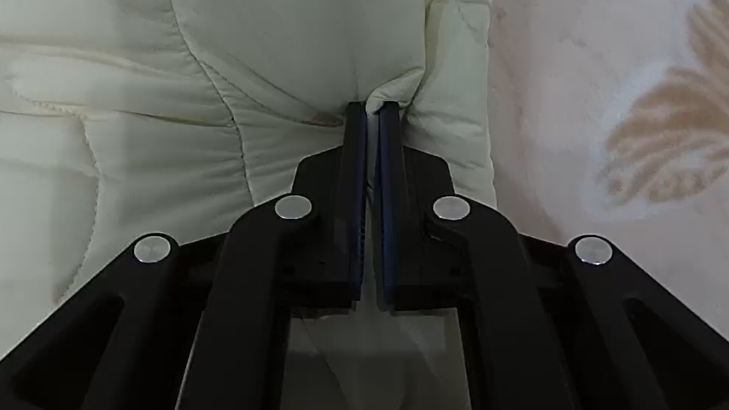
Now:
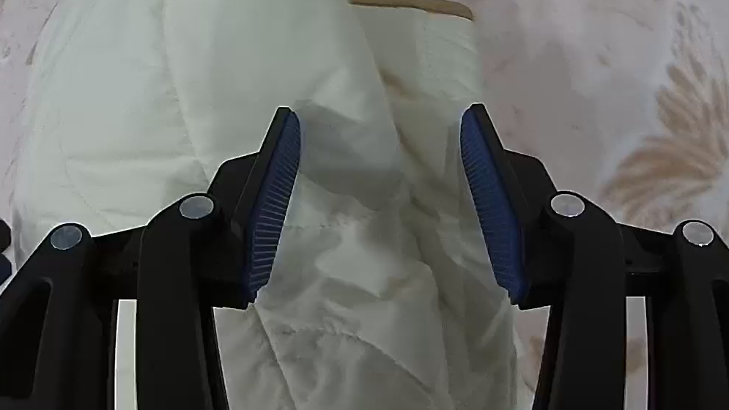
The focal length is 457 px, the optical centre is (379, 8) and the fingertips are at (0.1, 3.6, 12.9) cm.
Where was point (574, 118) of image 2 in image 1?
[579, 29]
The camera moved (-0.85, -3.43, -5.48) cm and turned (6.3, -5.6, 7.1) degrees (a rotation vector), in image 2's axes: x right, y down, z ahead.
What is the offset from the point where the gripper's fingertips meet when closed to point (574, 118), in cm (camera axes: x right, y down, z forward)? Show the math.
Match in image 1: (579, 29)
Lens distortion: too large to triangulate
Depth by eye ≈ 17.2 cm
Right of the camera ≈ 8.1 cm
Down from the camera ≈ 4.6 cm
Offset = (right, down, depth) − fingertips = (8.1, 4.6, 17.2) − (0.1, 3.6, 12.9) = (8.0, 1.0, 4.3) cm
Would closing now pinch that exact spot? no
